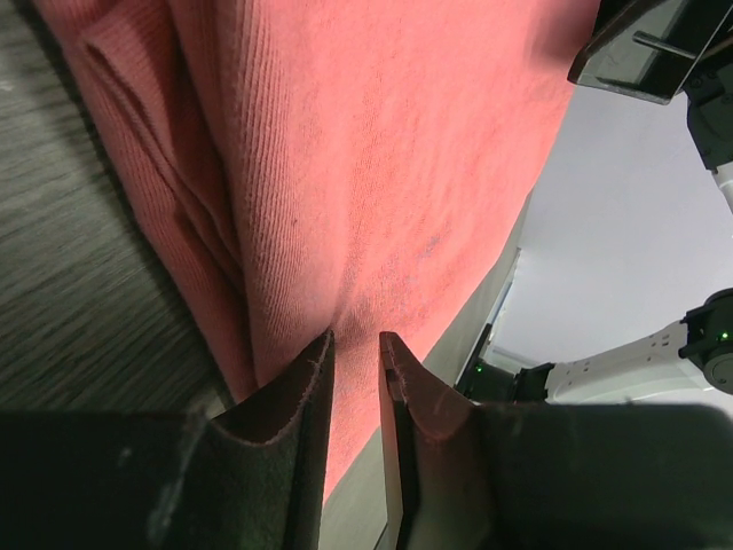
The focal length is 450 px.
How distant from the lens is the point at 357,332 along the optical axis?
160 millimetres

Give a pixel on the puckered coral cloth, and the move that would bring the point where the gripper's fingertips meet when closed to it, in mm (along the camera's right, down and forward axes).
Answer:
[379, 172], offset (7, -50, -14)

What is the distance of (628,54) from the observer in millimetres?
212

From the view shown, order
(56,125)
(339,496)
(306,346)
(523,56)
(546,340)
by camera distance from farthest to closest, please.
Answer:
1. (546,340)
2. (339,496)
3. (523,56)
4. (306,346)
5. (56,125)

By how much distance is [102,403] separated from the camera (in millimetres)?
86

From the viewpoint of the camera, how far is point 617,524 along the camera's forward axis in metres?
0.029

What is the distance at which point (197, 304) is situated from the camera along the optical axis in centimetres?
9.7

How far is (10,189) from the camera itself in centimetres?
6.1

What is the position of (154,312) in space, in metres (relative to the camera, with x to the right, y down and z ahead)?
(-0.043, 0.007, 0.091)

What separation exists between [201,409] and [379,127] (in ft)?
0.295

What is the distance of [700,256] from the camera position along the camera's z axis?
0.722m

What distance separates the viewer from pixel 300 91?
0.087 meters

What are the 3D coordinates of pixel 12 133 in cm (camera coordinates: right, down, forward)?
(-4.7, -1.9, 5.9)

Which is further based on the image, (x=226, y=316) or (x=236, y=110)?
(x=226, y=316)

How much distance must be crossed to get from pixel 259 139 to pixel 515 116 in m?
0.177

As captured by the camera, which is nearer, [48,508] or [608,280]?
[48,508]

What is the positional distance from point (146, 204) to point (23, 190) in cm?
1.9

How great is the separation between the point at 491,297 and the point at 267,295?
0.611 m
